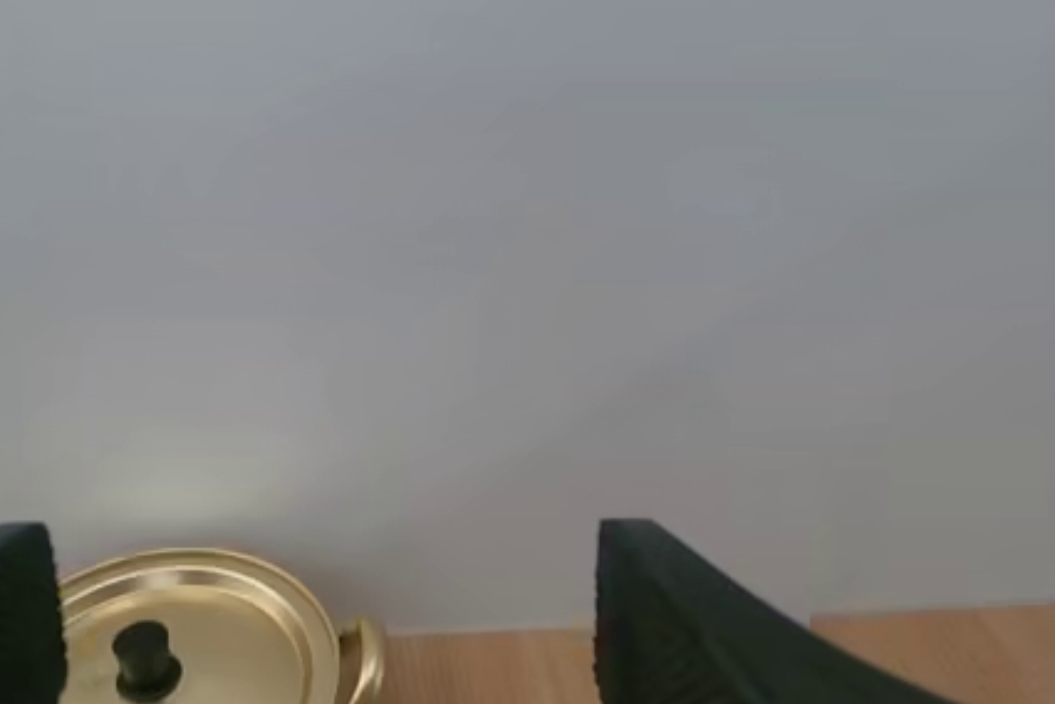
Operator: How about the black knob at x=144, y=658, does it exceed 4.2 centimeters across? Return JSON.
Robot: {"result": false}
